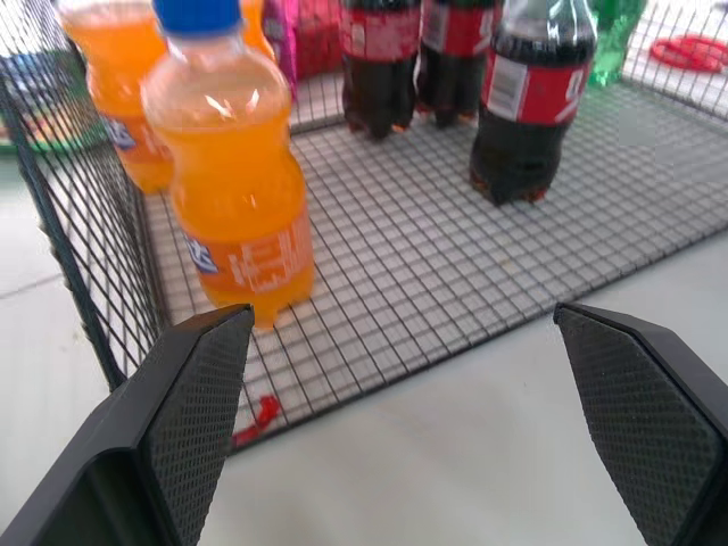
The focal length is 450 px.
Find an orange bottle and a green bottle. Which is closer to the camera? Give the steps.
Orange bottle: pixel (216, 97), depth ≈ 16.9 cm
Green bottle: pixel (618, 16), depth ≈ 39.6 cm
Depths: 16.9 < 39.6
Closer to the camera: orange bottle
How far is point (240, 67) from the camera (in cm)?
16.9
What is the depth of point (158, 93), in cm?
16.5
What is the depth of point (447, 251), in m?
0.289
